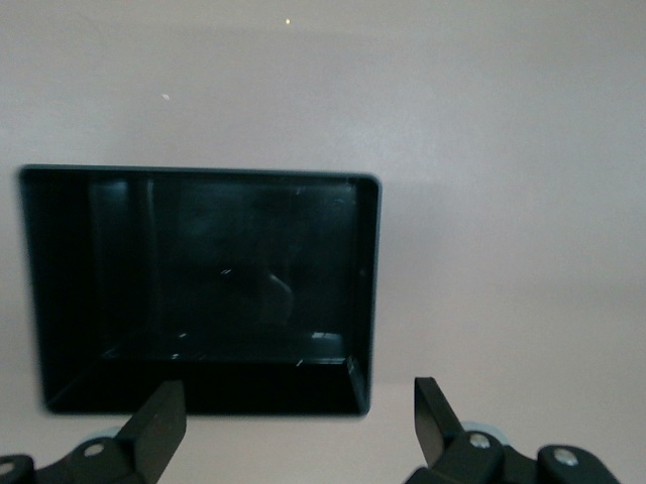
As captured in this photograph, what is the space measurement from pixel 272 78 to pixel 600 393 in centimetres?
56.0

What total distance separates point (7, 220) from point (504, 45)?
1.940 ft

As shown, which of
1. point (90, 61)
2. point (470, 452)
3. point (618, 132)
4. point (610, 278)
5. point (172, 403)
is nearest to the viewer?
point (470, 452)

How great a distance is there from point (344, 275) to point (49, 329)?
1.026 feet

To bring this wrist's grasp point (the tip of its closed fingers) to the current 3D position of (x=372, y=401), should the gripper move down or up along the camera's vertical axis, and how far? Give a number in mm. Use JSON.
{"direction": "down", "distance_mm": 141}

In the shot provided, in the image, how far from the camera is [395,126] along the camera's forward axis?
0.43 metres

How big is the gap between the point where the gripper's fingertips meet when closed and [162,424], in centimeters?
5.6

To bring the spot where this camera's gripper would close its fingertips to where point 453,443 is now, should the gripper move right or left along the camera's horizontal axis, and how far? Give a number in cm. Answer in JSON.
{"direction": "right", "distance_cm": 4.6}

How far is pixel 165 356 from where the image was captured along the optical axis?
1.555ft

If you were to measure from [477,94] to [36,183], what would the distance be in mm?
459

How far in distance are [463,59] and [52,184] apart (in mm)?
447

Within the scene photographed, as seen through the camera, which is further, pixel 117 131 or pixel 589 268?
pixel 589 268

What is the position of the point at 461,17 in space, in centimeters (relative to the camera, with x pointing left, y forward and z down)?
(-14.6, 41.6, -24.3)

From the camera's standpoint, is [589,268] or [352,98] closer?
[352,98]

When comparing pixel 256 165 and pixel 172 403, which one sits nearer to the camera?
pixel 172 403

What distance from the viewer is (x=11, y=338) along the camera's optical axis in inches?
18.48

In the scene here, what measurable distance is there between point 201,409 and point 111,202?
0.820 feet

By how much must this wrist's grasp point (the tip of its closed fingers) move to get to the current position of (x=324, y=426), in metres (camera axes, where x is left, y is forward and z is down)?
(-0.009, 0.331, 0.173)

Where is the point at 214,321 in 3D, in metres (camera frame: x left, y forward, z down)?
(0.133, 0.468, 0.093)

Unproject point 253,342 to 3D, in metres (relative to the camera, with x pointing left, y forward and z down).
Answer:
(0.087, 0.473, 0.120)

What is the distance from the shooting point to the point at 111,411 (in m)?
0.39

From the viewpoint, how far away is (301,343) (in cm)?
47.5

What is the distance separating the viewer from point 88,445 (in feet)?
0.34

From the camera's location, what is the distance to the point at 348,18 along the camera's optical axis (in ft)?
1.36

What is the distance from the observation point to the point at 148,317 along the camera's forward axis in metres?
0.47

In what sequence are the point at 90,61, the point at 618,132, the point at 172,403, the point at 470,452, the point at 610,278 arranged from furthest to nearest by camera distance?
the point at 610,278
the point at 618,132
the point at 90,61
the point at 172,403
the point at 470,452

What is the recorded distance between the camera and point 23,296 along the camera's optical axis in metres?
0.46
